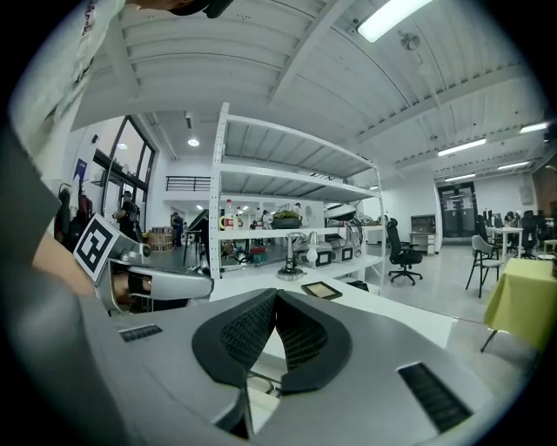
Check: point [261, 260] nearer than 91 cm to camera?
no
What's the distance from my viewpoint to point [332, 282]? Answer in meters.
0.590 m or so.
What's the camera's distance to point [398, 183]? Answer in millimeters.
The camera is 3537 mm from point [398, 183].
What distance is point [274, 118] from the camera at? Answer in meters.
I'd estimate 1.747 m.
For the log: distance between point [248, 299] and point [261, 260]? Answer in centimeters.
I'd say 226.2 cm.
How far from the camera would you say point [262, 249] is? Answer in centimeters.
Estimated at 226.6 cm.
